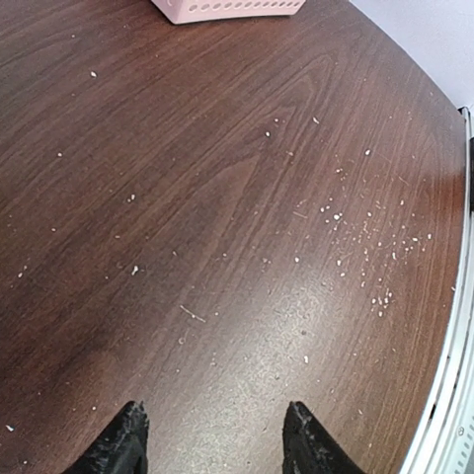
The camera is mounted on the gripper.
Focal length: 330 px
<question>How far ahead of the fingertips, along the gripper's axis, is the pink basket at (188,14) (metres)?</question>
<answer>0.269 m</answer>
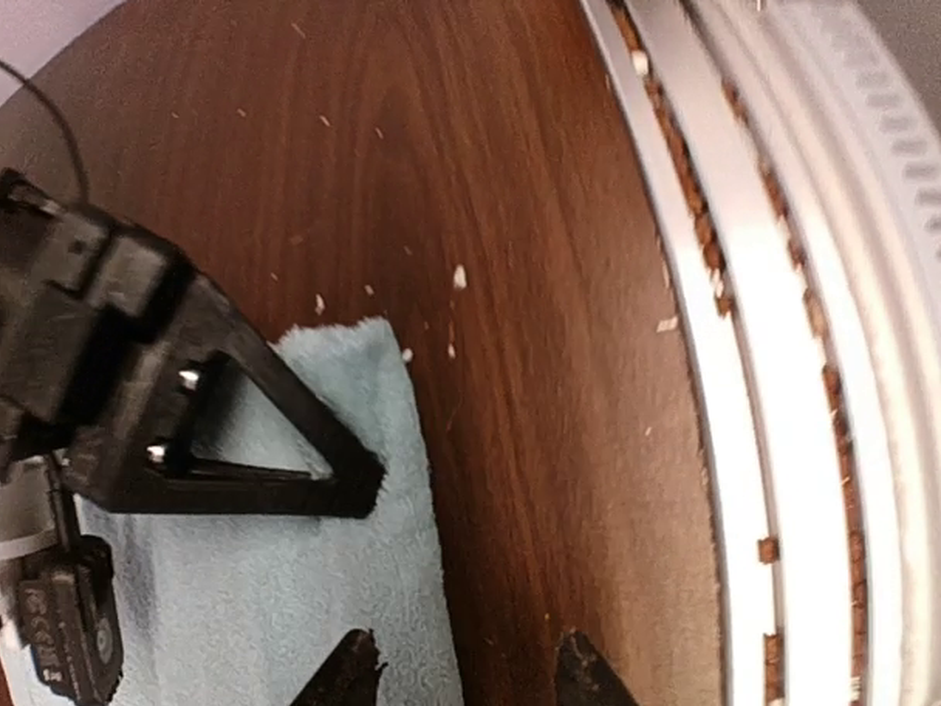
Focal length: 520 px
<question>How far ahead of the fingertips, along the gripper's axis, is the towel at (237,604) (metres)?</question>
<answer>0.049 m</answer>
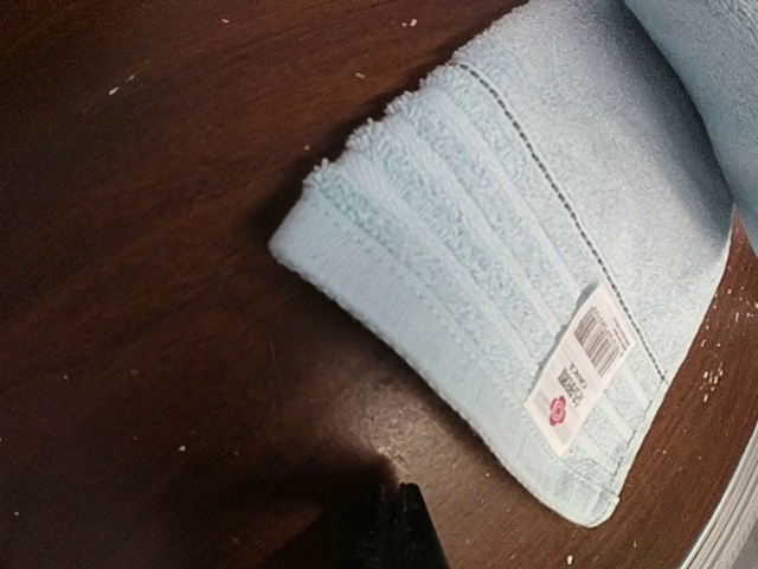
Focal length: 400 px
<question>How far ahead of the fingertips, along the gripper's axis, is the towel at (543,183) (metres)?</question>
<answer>0.049 m</answer>
